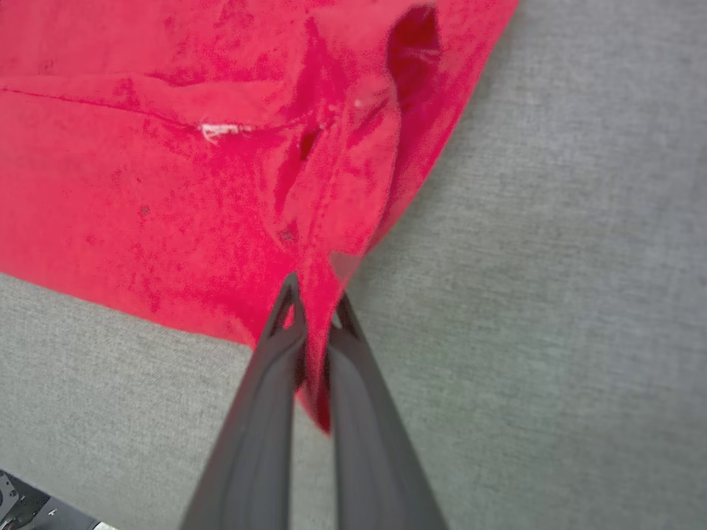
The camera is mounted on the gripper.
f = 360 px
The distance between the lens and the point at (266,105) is 0.12 meters.
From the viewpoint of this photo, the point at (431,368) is 0.13 meters away.
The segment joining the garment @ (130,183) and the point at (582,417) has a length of 0.18 meters.
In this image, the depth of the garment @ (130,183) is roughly 0.14 meters.
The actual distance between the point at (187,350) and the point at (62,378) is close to 0.07 meters.
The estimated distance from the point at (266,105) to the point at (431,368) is 0.11 meters.
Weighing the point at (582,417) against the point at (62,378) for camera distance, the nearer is the point at (582,417).
